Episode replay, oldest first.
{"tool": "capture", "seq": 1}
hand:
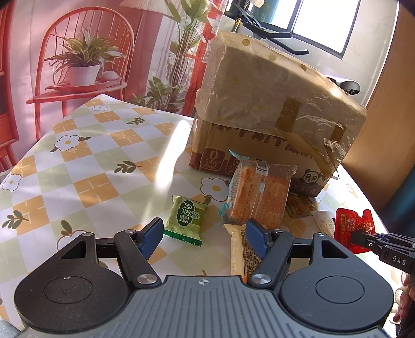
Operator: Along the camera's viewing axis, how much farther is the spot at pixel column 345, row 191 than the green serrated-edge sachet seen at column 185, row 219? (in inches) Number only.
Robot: 8.3
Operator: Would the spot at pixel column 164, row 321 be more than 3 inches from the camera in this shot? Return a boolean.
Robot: False
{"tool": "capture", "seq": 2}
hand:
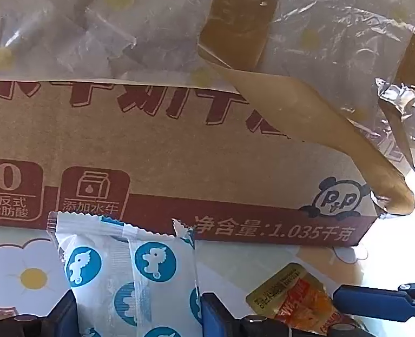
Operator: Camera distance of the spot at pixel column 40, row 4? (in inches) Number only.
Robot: 5.3
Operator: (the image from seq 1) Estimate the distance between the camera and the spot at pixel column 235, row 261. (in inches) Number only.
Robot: 7.7
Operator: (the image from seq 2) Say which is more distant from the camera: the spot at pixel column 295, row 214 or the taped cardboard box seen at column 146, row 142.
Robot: spot at pixel column 295, row 214
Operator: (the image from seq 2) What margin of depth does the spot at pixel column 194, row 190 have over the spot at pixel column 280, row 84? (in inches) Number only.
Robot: 2.7
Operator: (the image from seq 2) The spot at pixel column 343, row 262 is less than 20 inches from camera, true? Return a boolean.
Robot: True
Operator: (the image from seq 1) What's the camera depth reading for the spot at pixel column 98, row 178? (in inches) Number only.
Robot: 10.4
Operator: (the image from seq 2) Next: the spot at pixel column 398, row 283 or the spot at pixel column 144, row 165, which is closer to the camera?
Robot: spot at pixel column 144, row 165
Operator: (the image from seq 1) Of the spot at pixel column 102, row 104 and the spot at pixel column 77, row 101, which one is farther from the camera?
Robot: spot at pixel column 77, row 101
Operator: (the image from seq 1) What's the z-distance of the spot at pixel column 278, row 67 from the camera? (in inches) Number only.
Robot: 8.6
